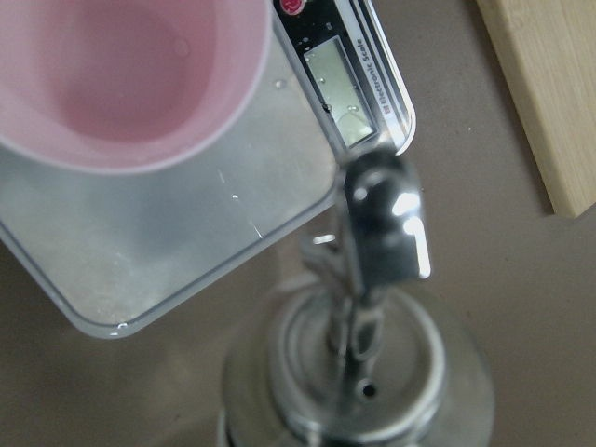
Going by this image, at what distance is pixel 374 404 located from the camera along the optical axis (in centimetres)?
14.5

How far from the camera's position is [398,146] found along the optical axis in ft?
0.784

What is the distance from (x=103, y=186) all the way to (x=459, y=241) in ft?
0.730

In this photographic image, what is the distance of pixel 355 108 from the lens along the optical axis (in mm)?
226

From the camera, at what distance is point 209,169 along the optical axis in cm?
19.2

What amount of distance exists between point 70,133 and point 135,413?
0.579ft

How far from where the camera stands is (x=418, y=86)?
25.8 centimetres

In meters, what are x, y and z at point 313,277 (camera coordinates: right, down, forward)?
(0.008, 0.032, 0.248)

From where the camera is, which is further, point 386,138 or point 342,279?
point 386,138

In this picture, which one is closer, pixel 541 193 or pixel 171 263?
pixel 171 263

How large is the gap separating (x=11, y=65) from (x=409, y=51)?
0.660ft

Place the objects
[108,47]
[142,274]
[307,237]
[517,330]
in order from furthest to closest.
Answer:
1. [517,330]
2. [307,237]
3. [142,274]
4. [108,47]

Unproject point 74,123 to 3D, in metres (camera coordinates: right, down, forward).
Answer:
(-0.082, -0.036, 0.158)

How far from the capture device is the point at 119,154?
4.80 inches

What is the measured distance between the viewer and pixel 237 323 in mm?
253

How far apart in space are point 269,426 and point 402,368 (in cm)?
5.1

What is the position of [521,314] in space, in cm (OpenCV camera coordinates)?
(16.8, 7.0, 32.5)

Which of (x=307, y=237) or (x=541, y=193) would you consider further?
(x=541, y=193)

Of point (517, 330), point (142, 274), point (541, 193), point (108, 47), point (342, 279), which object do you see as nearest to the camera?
point (342, 279)

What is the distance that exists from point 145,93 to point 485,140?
21.3 cm

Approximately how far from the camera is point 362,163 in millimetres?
138

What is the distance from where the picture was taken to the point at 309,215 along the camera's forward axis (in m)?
0.213

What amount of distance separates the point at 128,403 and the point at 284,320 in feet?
0.458
